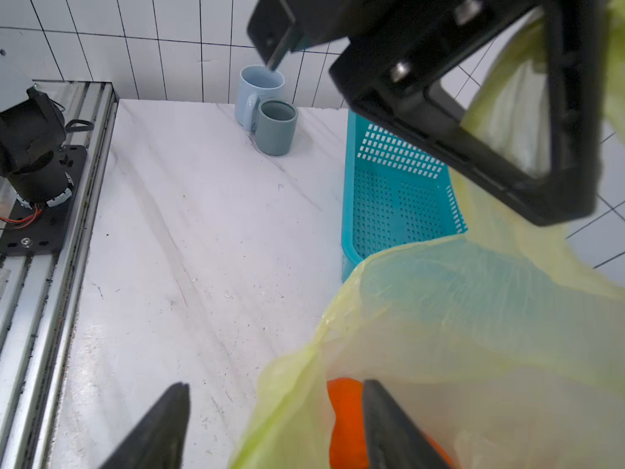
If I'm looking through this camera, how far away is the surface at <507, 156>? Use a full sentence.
The camera sees the surface at <507, 156> at a depth of 10.7 centimetres.

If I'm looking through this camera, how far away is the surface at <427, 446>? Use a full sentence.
The camera sees the surface at <427, 446> at a depth of 6.9 centimetres.

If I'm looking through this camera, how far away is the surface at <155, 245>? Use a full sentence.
The camera sees the surface at <155, 245> at a depth of 37.6 centimetres.

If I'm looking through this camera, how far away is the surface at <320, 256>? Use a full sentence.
The camera sees the surface at <320, 256> at a depth of 44.5 centimetres.

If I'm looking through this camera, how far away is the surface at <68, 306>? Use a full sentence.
The camera sees the surface at <68, 306> at a depth of 30.2 centimetres.

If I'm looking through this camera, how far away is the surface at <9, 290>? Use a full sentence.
The camera sees the surface at <9, 290> at a depth of 29.0 centimetres.

